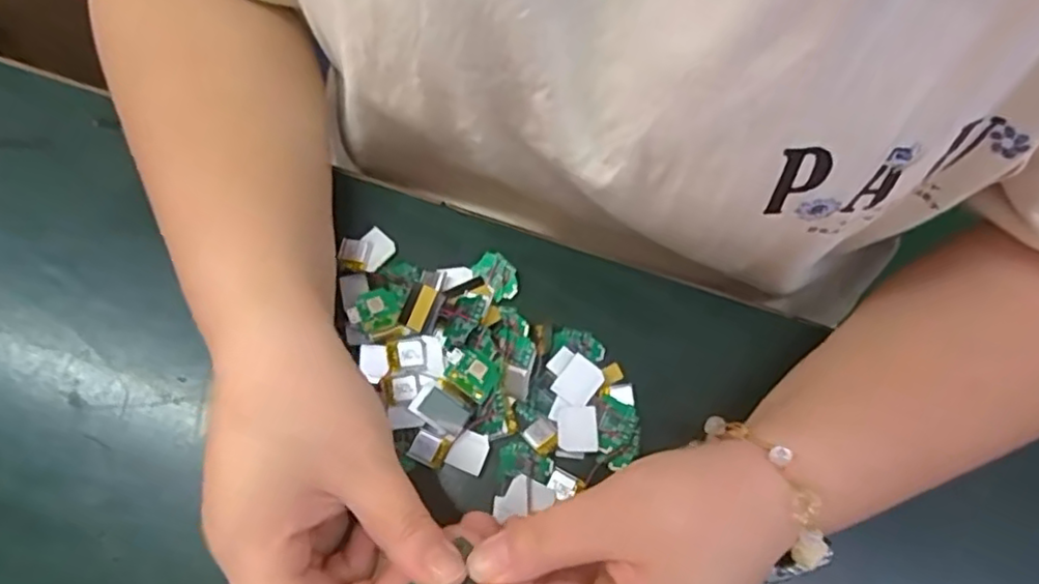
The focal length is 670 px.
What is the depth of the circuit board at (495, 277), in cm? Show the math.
Opposite edges: (483, 254), (513, 298)
Actual span ≈ 2.7 cm
Span in pixels = √((513 − 483)² + (298 − 254)²) = 53 px
Distance = focal length × actual span / span in pixels = 670 × 2.7 / 53 = 34.1 cm
